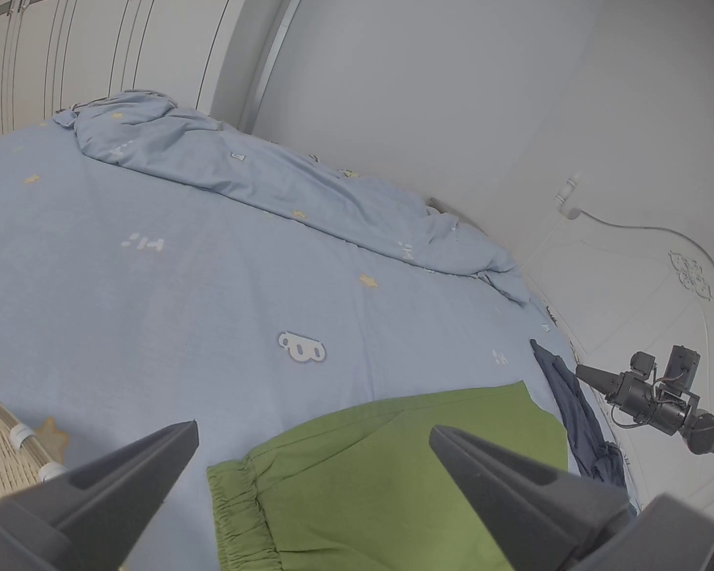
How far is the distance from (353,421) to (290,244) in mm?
272

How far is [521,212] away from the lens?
1.342 m

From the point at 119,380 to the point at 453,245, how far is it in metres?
0.700

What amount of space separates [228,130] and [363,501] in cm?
75.9

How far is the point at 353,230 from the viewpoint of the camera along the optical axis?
501 mm

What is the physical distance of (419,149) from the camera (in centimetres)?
137.7

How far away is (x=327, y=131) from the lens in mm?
1246

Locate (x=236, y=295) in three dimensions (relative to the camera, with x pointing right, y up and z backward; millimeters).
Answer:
(-128, -10, -250)

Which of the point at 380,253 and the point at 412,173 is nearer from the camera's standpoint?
the point at 380,253

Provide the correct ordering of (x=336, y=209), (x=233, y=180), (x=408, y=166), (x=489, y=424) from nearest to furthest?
1. (x=489, y=424)
2. (x=233, y=180)
3. (x=336, y=209)
4. (x=408, y=166)

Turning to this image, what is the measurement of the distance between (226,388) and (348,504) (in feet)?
0.423

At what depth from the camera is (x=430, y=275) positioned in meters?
0.564

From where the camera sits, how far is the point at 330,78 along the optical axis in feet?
3.543

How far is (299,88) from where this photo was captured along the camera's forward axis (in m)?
1.087

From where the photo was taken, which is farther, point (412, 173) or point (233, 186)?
point (412, 173)

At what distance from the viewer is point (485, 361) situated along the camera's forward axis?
16.35 inches

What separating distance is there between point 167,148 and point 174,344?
435 millimetres

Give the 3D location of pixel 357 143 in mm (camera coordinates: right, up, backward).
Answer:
(20, 784, -1311)

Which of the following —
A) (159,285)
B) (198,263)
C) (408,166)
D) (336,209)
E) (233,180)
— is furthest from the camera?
(408,166)

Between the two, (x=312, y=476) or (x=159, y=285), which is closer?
(x=312, y=476)

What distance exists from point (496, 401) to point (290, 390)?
0.324 metres

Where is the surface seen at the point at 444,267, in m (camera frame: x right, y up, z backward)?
(0.216, 0.045, -0.615)

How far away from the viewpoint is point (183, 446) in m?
0.066
